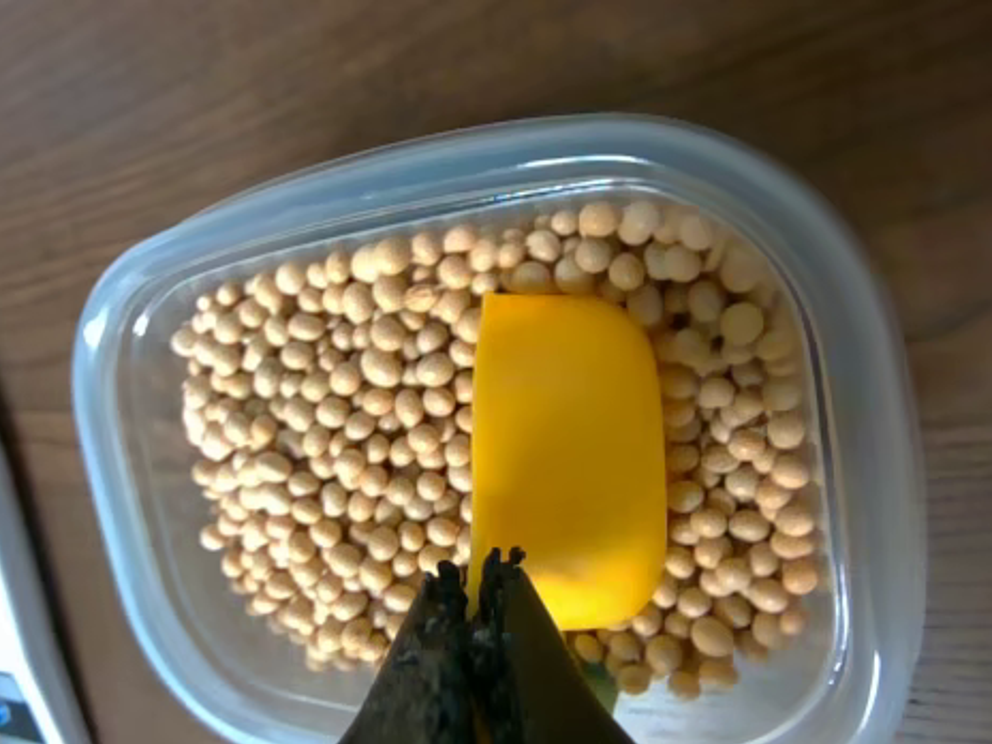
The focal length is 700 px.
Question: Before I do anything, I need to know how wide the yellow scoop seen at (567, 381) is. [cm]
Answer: The yellow scoop seen at (567, 381) measures 3 centimeters across.

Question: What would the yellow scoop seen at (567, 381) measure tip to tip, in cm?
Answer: The length of the yellow scoop seen at (567, 381) is about 5 centimeters.

